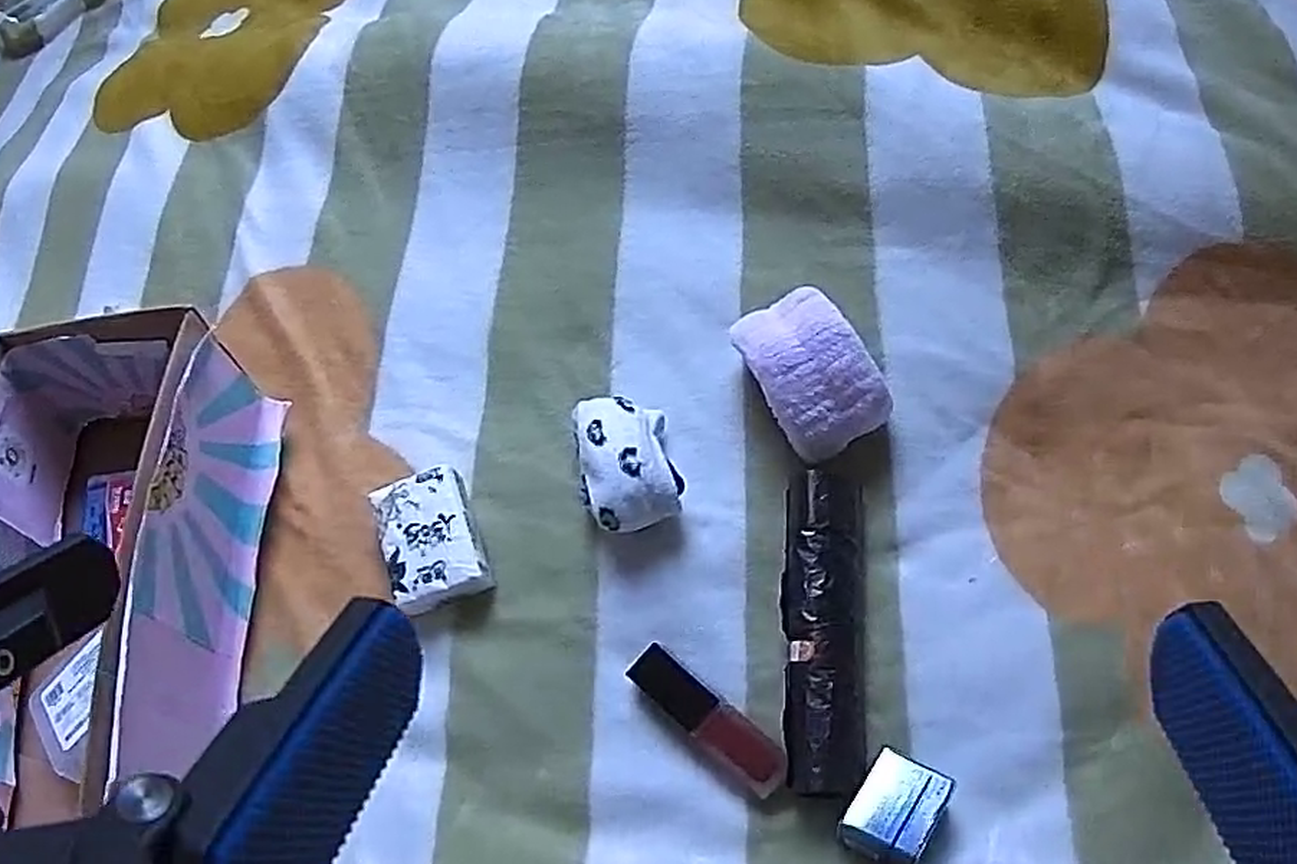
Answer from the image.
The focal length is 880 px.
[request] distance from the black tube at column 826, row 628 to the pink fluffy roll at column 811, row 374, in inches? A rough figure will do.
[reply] Somewhere around 4 inches.
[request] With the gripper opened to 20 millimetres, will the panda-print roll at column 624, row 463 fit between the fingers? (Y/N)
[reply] N
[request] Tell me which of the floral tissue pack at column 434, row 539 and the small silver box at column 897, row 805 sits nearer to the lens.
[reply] The small silver box is nearer.
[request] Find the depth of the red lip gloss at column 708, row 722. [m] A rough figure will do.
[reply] About 0.36 metres from the camera.
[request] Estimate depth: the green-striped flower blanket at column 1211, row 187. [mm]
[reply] That's 468 millimetres.
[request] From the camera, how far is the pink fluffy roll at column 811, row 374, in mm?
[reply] The camera is 401 millimetres from the pink fluffy roll at column 811, row 374.
